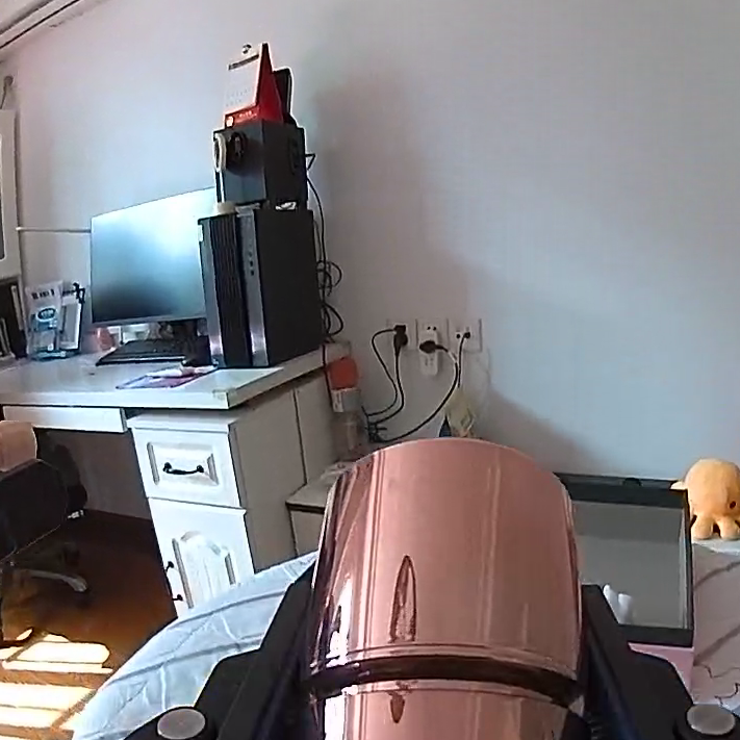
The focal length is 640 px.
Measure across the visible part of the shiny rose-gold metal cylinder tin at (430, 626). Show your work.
Actual size ≈ 4.2 cm
Opposite edges: (311, 617), (582, 638)
Apparent size = √((582 − 311)² + (638 − 617)²) = 272 px
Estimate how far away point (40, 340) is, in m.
2.053
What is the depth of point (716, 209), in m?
1.330
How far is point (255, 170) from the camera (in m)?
1.364
